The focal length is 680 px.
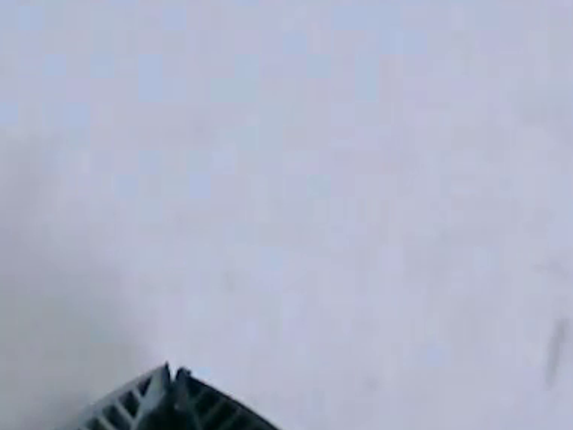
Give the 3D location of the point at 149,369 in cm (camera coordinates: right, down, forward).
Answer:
(-2.8, 3.1, 13.4)

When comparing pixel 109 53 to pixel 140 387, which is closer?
pixel 140 387

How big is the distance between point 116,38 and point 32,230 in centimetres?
4.3

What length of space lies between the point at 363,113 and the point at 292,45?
21mm

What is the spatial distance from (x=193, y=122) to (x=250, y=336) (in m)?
0.046

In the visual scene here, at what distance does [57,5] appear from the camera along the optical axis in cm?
13.9

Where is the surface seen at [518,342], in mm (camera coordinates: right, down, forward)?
(49, 27, 149)

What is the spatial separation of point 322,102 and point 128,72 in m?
0.041

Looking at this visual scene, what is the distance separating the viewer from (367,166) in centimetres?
14.7

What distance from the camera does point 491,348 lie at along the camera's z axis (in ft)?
0.484

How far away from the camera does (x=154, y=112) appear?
0.460 ft

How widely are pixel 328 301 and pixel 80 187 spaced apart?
5.6 cm

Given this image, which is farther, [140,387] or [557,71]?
[557,71]

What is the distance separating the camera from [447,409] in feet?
0.473

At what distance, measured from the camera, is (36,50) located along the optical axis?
137mm

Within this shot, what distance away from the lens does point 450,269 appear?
14.8 centimetres

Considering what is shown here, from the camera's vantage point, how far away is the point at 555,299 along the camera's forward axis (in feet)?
0.497

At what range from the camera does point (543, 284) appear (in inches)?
5.96

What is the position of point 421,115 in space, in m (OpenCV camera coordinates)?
(0.028, -0.021, 0.151)

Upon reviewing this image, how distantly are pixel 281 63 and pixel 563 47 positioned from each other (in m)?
0.062

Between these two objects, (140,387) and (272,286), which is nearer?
(140,387)
